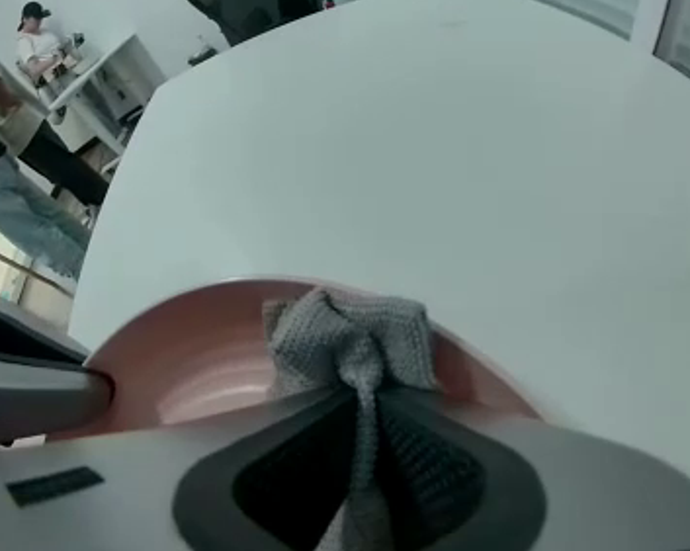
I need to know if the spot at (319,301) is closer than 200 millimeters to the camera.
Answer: Yes
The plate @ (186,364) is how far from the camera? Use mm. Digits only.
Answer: 137
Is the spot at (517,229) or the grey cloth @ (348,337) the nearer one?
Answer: grey cloth @ (348,337)
